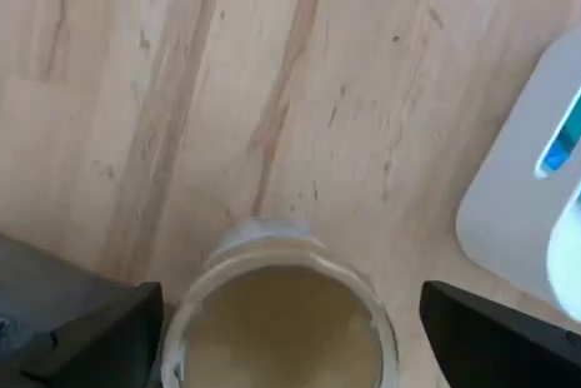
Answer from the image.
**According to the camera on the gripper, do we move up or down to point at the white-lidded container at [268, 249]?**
up

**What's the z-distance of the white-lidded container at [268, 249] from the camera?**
0.10 m

